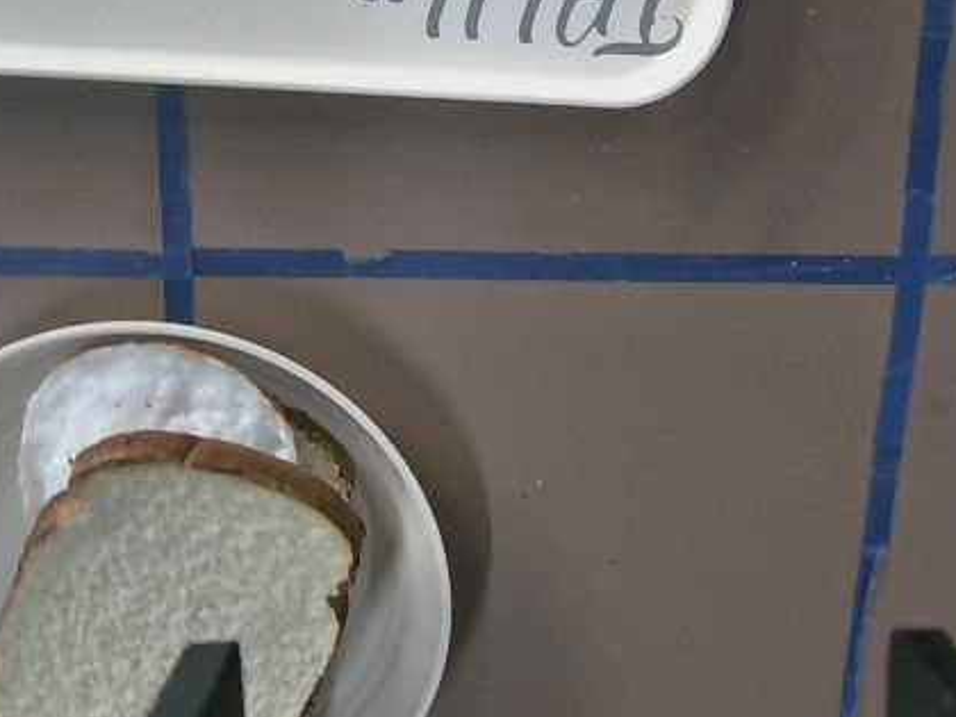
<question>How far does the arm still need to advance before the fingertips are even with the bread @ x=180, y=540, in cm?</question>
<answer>Roughly 16 centimeters</answer>
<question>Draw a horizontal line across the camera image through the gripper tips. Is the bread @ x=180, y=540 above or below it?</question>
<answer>Above</answer>
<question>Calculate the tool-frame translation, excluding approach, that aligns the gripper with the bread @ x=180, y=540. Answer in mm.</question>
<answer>Left 105 millimeters and down 41 millimeters</answer>
